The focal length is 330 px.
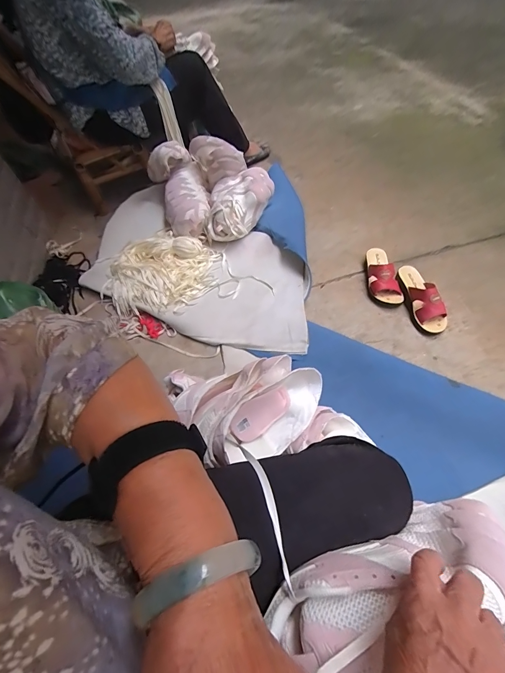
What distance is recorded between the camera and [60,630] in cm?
15.0

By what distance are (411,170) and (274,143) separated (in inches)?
23.22

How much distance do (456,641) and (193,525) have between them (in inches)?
7.59

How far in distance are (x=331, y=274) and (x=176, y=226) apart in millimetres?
529

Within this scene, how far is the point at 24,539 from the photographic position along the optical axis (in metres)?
0.162

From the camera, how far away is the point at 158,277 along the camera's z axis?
103.6 centimetres

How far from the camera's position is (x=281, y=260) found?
1.030 m

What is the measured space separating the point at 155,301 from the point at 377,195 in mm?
893

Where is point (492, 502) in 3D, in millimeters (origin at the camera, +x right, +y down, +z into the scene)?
(488, 338, 670)

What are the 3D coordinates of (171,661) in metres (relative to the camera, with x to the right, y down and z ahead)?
(-0.032, 0.127, 0.129)

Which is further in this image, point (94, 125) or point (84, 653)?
point (94, 125)

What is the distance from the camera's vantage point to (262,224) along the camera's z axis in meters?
1.137

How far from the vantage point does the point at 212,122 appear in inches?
49.72

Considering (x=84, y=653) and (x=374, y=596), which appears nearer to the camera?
(x=84, y=653)

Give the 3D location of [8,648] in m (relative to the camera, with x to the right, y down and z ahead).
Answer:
(-0.103, 0.132, 0.139)

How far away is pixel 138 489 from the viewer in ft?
0.572

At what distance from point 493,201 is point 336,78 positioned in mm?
1169

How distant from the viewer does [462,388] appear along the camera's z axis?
0.741 metres

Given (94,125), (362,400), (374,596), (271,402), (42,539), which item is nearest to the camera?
(42,539)

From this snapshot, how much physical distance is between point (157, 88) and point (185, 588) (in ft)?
4.095

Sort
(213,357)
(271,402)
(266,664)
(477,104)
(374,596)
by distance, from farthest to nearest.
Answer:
(477,104)
(213,357)
(271,402)
(374,596)
(266,664)

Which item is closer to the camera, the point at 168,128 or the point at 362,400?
the point at 362,400

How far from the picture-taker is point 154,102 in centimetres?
104.4
